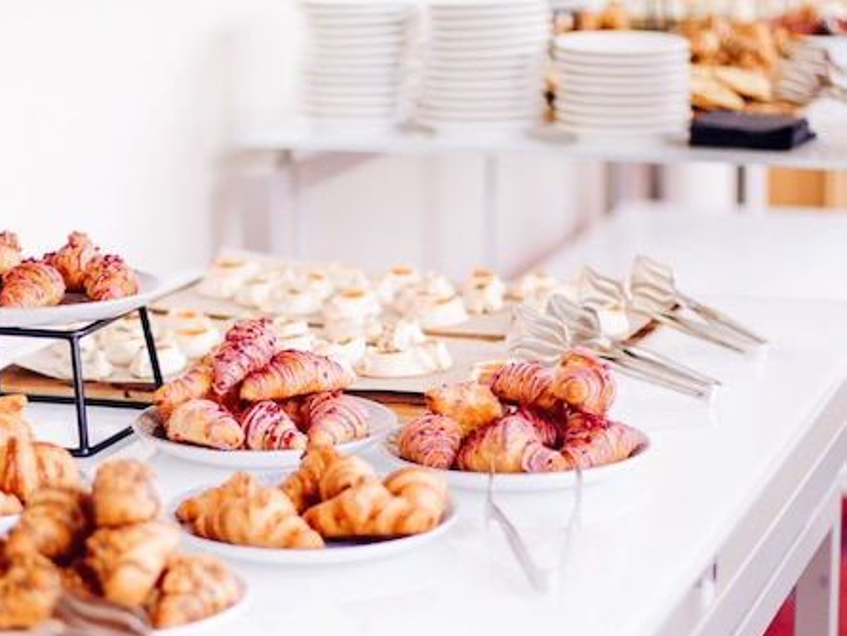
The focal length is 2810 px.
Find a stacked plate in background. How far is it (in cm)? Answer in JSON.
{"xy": [621, 82], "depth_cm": 418.0}
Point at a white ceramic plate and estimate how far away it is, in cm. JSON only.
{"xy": [315, 556], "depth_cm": 221.2}
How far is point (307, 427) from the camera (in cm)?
256.0
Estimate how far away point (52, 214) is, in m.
3.558
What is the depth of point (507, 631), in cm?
213.2
